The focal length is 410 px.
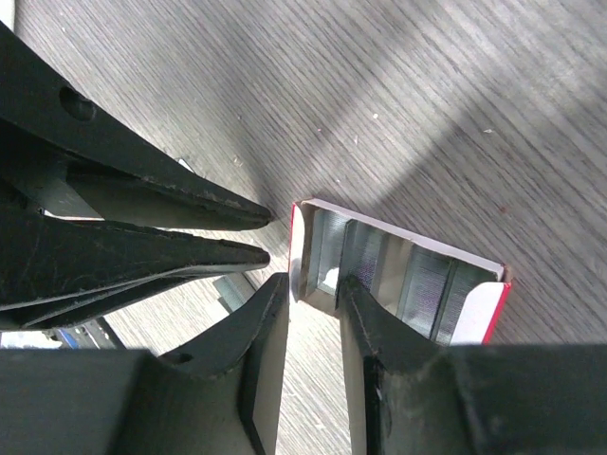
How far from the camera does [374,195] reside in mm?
132

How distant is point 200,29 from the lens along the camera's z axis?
15.1cm

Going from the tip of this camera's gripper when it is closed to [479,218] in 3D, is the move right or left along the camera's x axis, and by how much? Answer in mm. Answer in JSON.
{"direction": "right", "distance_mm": 47}

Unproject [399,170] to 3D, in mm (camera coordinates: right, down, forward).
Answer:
(29, -17, 124)

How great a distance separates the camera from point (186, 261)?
12.1 centimetres

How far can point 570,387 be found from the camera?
0.100ft

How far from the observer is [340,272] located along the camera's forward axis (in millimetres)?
148

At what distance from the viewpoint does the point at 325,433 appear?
192 mm

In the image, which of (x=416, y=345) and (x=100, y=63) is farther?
(x=100, y=63)

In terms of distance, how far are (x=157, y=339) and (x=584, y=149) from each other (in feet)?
0.80

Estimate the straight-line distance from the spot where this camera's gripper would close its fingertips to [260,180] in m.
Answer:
0.04

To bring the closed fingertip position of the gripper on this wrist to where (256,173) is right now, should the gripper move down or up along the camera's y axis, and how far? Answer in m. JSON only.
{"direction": "up", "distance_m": 0.040}

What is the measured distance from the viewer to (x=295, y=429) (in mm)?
205

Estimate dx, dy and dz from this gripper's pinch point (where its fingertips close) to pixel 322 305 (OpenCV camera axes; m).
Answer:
(0.004, 0.010, 0.009)

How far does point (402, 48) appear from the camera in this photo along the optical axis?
111 millimetres

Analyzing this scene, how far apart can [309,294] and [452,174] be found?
0.07 meters

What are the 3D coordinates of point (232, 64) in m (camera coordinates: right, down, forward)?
(-0.025, -0.058, 0.148)

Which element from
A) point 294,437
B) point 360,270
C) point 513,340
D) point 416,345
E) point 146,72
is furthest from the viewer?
point 294,437

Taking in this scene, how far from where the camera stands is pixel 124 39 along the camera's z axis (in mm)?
177

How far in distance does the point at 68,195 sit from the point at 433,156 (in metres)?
0.10

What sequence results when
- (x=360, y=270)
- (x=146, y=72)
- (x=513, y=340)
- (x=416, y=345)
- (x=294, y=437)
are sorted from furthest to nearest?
(x=294, y=437), (x=146, y=72), (x=360, y=270), (x=513, y=340), (x=416, y=345)

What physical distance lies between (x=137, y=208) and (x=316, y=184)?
0.06 metres

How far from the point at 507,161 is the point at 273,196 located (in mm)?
84

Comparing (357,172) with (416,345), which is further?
(357,172)

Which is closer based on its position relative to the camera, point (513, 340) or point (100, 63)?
point (513, 340)

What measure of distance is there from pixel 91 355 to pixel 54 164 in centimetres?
8.3

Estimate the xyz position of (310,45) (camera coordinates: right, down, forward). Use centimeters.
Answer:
(0.2, -5.6, 12.7)
